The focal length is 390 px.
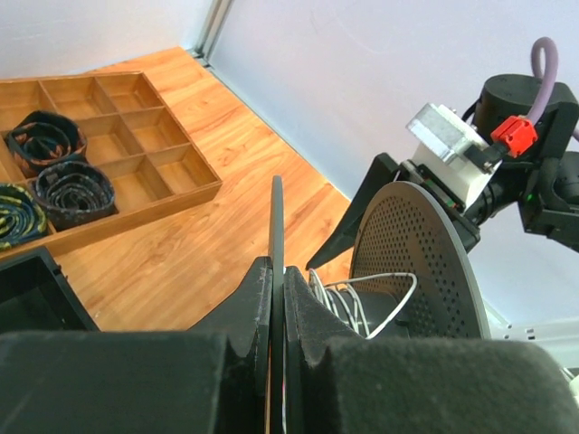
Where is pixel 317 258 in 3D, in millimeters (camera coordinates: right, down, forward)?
(26, 38, 357)

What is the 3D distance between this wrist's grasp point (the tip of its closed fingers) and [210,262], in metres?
0.458

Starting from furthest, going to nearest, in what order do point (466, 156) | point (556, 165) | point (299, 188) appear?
point (299, 188)
point (556, 165)
point (466, 156)

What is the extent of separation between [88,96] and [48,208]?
0.283m

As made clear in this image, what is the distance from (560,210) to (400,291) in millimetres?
235

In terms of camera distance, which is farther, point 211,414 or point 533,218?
point 533,218

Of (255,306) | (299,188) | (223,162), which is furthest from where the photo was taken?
(299,188)

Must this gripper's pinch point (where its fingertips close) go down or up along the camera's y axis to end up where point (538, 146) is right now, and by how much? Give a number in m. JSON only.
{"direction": "up", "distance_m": 0.077}

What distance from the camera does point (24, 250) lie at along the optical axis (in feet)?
1.390

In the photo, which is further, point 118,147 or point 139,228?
point 118,147

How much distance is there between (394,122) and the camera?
30.98 inches

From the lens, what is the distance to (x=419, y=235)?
16.2 cm

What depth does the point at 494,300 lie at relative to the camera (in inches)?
34.36

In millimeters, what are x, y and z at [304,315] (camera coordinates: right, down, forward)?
(3, 23, 92)

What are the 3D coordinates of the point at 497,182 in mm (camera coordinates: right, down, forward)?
(178, -30, 338)

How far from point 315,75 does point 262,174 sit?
24.9cm

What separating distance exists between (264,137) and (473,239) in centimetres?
60.2

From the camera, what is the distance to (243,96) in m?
0.943

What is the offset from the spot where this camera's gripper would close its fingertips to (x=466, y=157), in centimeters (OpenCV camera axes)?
(12.4, -6.0, 11.8)

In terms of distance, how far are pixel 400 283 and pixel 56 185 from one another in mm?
467

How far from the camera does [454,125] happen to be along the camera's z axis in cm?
26.1

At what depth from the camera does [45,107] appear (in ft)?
1.877

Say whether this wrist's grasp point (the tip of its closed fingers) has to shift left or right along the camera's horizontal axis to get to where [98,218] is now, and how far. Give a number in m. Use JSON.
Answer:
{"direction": "left", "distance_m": 0.236}

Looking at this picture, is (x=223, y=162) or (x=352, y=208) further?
(x=223, y=162)

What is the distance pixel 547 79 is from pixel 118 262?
19.87 inches

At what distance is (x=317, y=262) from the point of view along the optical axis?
1.184 ft

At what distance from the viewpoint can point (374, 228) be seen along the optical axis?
0.699ft
